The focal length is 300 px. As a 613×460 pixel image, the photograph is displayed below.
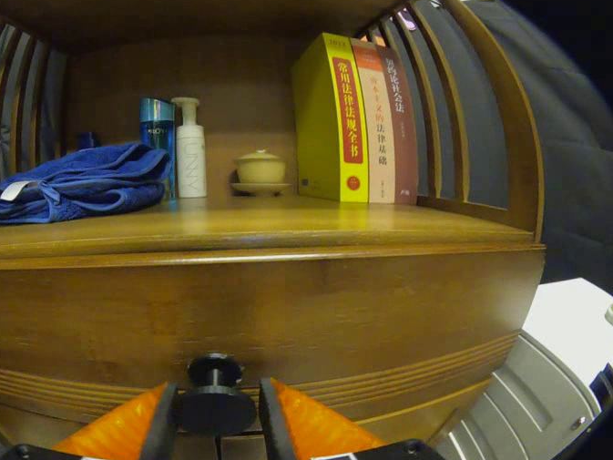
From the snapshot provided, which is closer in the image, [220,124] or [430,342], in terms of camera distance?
[430,342]

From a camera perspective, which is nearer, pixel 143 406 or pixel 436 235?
pixel 143 406

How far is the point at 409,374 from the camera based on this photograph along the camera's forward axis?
18.2cm

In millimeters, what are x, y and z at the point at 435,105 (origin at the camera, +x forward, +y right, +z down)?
(361, 197, -203)

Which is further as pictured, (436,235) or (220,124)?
(220,124)

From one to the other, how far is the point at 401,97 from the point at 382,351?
15.44 inches

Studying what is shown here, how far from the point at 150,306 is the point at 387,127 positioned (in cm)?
38.5

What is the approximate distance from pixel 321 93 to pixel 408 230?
1.054ft

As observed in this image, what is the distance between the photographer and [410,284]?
167mm

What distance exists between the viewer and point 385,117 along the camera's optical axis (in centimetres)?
38.4

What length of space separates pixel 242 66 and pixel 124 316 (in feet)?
1.82

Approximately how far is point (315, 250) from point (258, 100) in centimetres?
45.9

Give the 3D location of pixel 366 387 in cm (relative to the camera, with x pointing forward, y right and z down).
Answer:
(17.2, 4.8, 11.5)

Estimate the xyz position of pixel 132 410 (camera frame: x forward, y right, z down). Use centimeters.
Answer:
(8.5, -6.7, 8.5)

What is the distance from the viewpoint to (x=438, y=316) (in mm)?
180

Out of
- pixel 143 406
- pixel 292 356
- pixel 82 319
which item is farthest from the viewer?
pixel 292 356

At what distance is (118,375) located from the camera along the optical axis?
122mm

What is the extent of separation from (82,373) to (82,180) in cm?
19.2

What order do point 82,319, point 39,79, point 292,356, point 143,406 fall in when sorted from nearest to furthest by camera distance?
point 143,406
point 82,319
point 292,356
point 39,79

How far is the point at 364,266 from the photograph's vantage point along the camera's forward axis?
0.509ft

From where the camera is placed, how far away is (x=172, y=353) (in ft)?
0.43

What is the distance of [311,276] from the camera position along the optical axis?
147 mm

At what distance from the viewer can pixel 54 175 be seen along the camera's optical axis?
216 mm
